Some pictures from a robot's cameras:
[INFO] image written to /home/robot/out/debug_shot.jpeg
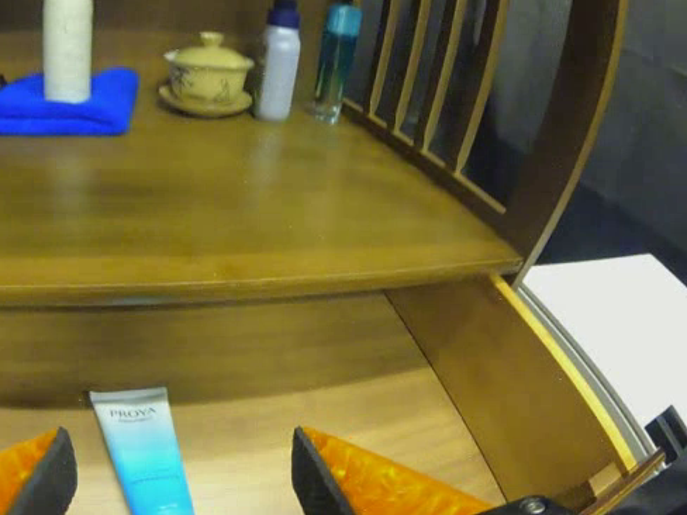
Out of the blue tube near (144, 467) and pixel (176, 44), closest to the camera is the blue tube near (144, 467).
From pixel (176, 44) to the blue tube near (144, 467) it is 0.457 m.
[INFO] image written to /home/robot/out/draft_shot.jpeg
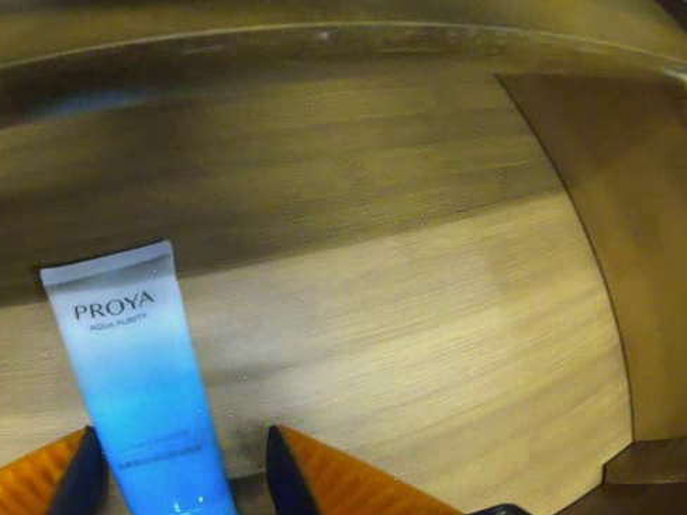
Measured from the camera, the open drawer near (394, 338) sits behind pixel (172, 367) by 0.056 m.
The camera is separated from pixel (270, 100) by 0.190 m.
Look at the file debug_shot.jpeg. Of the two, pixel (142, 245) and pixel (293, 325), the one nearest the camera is pixel (142, 245).
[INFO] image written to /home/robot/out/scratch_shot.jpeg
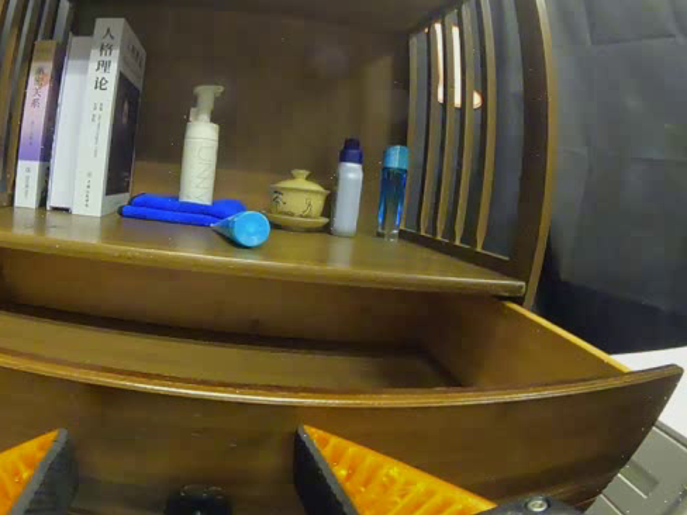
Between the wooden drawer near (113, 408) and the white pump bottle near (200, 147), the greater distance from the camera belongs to the white pump bottle.
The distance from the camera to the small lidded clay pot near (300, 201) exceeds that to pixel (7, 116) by 0.178 m.
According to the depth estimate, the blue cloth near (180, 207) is 0.498 m from the camera.
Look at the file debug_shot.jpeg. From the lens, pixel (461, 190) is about 0.354 m away.
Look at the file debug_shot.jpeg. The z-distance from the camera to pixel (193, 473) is 0.223 m.
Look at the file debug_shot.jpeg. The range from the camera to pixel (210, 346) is 0.302 m.
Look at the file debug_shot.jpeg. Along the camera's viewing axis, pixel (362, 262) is 0.244 m out.
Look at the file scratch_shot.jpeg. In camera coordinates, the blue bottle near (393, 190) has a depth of 0.626 m.
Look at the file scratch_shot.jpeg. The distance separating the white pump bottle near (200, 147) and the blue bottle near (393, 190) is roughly 0.265 m.
